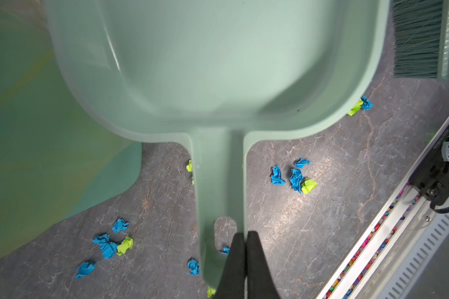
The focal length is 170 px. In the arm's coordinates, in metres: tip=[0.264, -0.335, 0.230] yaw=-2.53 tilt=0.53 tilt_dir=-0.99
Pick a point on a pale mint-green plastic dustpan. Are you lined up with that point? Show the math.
Pale mint-green plastic dustpan: at (208, 64)
Where the gripper would land: (240, 244)
Offset right in the picture ≈ -0.020 m
Offset up in the picture ≈ 0.099 m
Picture right, in the arm's axes = (cos(yaw), sin(yaw)) = (cos(-2.53), sin(-2.53)) = (-0.819, -0.574)
Picture up, in the arm's axes = (-sin(yaw), cos(yaw)) = (0.574, -0.819)
Move = offset right × picture right + offset up × picture up = -0.020 × (-0.819, -0.574) + 0.099 × (0.574, -0.819) = (0.073, -0.070) m
New position = tip + move = (0.264, -0.335) + (0.073, -0.070) = (0.337, -0.405) m
Distance to move = √(0.073² + (-0.070)²) = 0.101 m
Lined up (within 0.02 m)? 0.101 ≥ 0.02, so no
